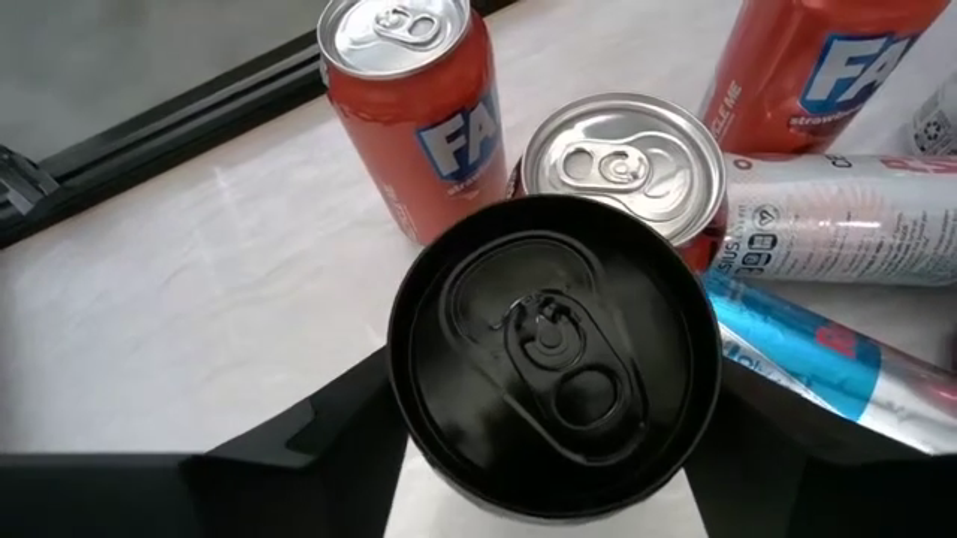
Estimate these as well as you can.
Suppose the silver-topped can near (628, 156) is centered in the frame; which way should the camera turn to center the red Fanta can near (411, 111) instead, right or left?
Left.
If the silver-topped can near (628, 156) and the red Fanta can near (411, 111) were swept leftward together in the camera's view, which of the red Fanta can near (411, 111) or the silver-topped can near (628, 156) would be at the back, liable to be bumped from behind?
The silver-topped can.
